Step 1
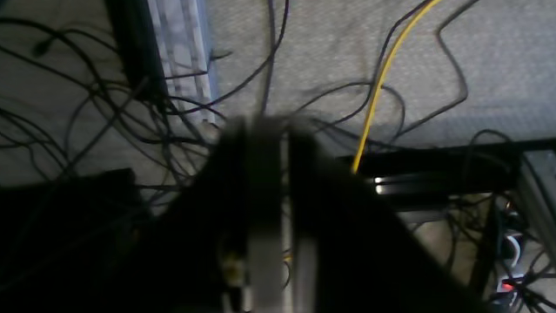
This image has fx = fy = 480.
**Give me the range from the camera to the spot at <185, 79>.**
It's roughly 26.4 inches from the lens.

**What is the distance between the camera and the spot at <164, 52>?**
The camera is 25.2 inches from the spot at <164, 52>.

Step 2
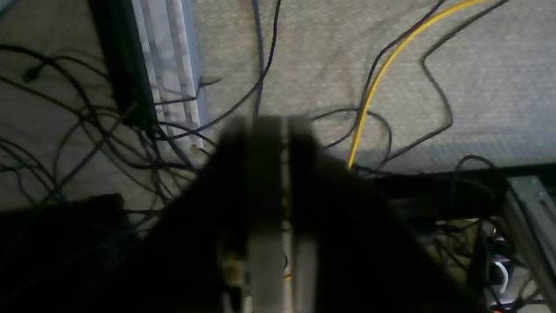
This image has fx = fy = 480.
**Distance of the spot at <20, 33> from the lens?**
Roughly 24.9 inches from the viewpoint.

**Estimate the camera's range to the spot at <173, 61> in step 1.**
The camera is 25.7 inches from the spot at <173, 61> in step 1.

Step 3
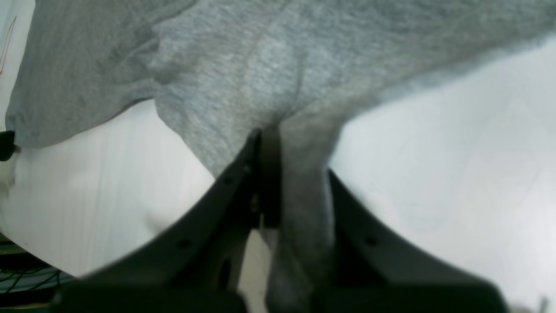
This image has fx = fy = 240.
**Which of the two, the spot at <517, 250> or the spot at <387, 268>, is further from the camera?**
The spot at <517, 250> lies farther out.

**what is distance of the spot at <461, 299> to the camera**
Depth: 1.5 inches.

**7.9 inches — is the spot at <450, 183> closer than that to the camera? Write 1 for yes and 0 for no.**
1

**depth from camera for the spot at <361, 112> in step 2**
Somewhere near 28.2 inches.

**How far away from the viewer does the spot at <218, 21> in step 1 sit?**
25.0 inches, roughly.

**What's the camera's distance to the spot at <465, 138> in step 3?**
About 4.4 inches.

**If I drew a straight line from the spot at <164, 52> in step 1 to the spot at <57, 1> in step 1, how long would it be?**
approx 5.7 inches

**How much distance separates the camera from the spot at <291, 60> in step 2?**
Its depth is about 26.1 inches.

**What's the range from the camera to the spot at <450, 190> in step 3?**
4.4 inches from the camera.

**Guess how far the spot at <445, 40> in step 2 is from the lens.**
Roughly 25.6 inches from the viewpoint.

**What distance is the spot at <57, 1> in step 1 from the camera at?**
About 24.4 inches from the camera.

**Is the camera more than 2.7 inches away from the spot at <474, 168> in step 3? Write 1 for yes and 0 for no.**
1

